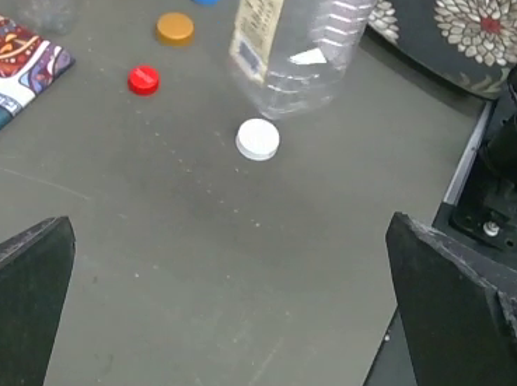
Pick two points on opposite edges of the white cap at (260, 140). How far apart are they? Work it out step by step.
True size ≈ 3.9 cm
Endpoints: (238, 133), (277, 146)
Apparent size = sqrt((277 - 238)^2 + (146 - 133)^2) = 41 px
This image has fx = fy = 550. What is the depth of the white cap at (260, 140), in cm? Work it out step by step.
Distance = focal length * true size / apparent size = 550 * 3.9 / 41 = 52.3 cm
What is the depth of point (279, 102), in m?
0.457
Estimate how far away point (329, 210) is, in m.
0.493
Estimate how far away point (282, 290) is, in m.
0.446
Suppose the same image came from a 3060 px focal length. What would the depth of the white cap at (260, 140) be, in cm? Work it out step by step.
Distance = focal length * true size / apparent size = 3060 * 3.9 / 41 = 291.1 cm
